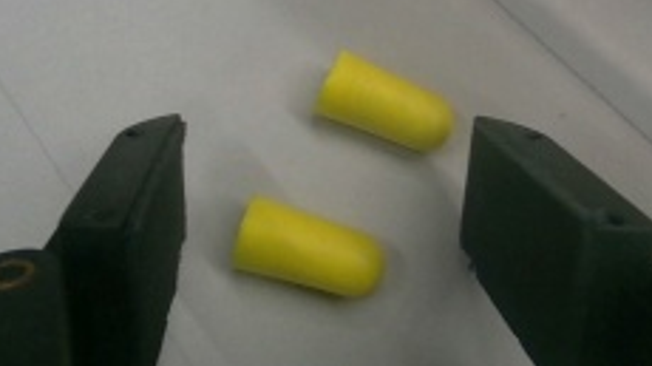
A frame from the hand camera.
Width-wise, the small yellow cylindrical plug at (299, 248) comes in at 11 mm.
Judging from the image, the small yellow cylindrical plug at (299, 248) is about 24 mm long.
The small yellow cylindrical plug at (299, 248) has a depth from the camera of 98 mm.
